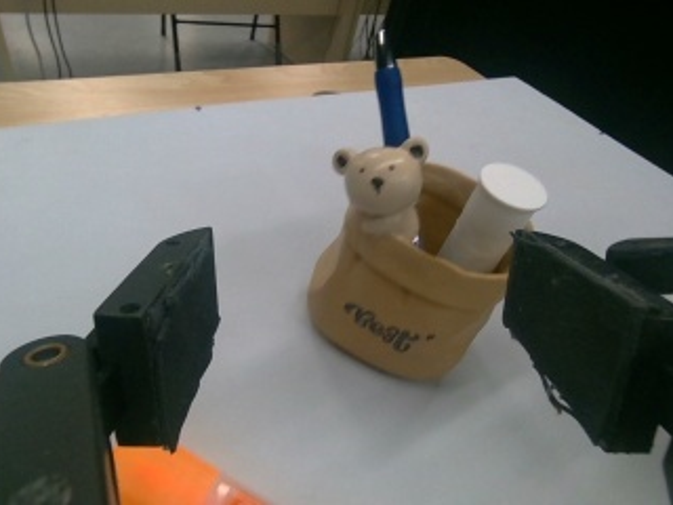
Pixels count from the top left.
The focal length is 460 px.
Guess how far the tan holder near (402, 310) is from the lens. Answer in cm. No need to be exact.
19 centimetres or so.
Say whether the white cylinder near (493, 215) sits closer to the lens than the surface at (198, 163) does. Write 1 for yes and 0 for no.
1
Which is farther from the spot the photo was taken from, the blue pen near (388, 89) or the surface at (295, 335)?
The surface at (295, 335) is farther.
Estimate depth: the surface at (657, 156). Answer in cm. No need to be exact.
It's about 101 centimetres away.
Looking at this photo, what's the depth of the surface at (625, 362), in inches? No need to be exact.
It's 3 inches away.
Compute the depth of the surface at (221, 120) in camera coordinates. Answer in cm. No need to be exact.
I'd estimate 35 centimetres.
